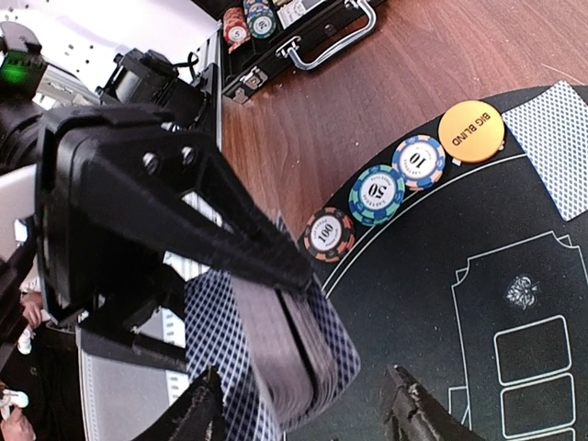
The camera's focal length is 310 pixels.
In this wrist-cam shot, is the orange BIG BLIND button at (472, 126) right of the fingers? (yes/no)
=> yes
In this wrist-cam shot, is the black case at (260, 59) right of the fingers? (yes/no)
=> no
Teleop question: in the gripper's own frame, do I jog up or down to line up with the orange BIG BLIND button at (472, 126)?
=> up
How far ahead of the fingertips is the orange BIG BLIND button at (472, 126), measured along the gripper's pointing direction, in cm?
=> 13.6 cm
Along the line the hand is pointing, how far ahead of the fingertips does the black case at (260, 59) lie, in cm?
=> 30.4 cm
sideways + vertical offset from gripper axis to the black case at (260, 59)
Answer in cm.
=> 4.6 cm to the left and 12.4 cm up
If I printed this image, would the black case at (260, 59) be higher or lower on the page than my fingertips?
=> higher
